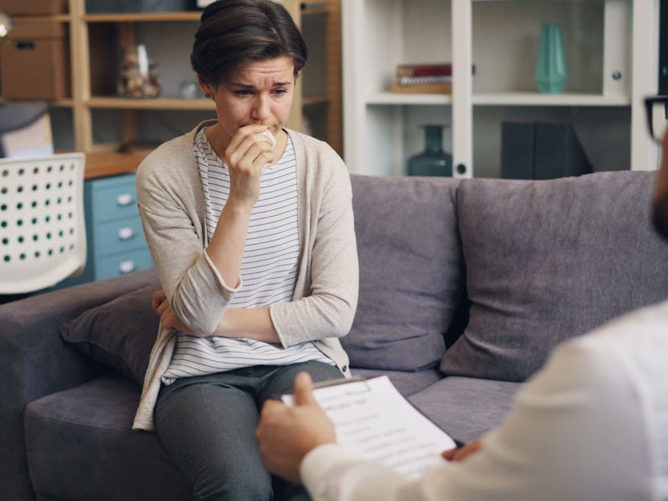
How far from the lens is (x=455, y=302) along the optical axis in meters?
2.30

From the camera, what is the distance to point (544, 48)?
11.2 ft

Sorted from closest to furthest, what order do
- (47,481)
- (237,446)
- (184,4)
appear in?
(237,446)
(47,481)
(184,4)

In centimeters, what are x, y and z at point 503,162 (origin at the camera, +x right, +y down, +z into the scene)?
(55, -28, 346)

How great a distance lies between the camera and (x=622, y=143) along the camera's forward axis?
3.34 m

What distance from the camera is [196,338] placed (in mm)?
1908

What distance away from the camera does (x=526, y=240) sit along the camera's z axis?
7.11ft

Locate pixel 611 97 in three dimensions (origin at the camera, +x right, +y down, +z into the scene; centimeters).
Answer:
(83, -46, 324)

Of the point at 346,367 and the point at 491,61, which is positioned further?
the point at 491,61

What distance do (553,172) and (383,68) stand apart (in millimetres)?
737

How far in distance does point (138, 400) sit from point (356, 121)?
171 cm

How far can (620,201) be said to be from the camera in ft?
6.94

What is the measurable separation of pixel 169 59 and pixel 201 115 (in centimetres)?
31

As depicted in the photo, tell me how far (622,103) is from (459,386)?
1.44 metres

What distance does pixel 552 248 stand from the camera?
2.14 meters

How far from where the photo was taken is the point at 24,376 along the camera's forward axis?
2139mm

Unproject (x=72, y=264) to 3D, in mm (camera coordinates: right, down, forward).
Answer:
(-805, 42, 3239)

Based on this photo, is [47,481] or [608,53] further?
[608,53]

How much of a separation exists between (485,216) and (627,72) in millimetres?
1222

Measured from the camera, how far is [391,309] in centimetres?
227

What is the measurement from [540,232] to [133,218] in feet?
6.07

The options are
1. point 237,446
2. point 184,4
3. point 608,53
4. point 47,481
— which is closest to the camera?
point 237,446
